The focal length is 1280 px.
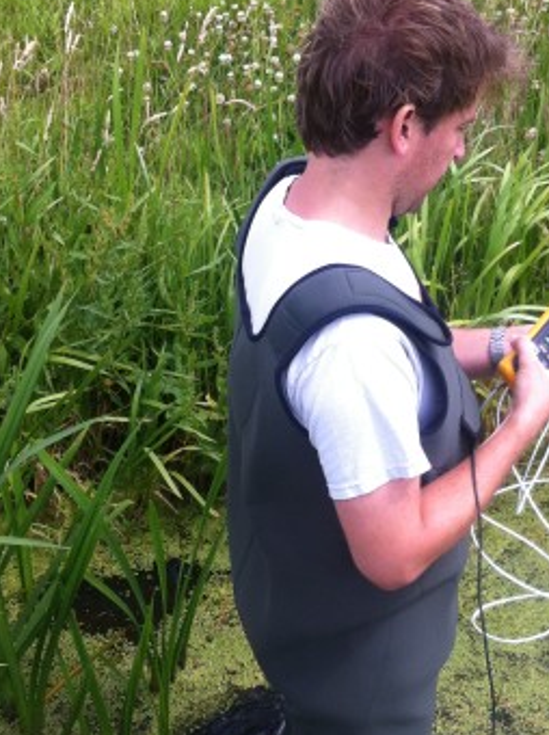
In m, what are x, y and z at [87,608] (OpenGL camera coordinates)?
(-0.34, -0.44, -2.37)

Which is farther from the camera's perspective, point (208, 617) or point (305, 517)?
point (208, 617)

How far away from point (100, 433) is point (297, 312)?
1360 mm

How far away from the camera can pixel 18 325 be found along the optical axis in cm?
248

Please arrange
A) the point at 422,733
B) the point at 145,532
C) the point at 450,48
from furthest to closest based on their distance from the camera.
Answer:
the point at 145,532
the point at 422,733
the point at 450,48

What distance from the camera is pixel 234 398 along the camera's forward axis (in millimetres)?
1564

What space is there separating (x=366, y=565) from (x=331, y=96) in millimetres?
488

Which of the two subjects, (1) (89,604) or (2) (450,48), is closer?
(2) (450,48)

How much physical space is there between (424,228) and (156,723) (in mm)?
1188

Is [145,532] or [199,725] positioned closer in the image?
[199,725]

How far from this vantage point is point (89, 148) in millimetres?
3075

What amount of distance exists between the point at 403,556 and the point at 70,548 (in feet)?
2.15

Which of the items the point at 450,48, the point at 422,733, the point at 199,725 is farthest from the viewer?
the point at 199,725

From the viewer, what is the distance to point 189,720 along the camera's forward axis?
84.2 inches

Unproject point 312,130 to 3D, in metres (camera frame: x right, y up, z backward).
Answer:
(0.04, 0.25, -1.38)

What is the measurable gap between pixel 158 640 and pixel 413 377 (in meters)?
1.12

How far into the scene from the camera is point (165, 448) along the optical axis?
2642 mm

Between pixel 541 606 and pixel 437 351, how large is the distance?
1.18 meters

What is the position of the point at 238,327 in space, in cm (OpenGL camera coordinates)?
(-4, 5, -155)

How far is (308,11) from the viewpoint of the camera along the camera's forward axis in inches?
163

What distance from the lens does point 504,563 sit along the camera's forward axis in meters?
2.52

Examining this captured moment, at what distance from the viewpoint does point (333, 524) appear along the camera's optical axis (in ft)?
4.78

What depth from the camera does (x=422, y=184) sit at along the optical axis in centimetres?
143
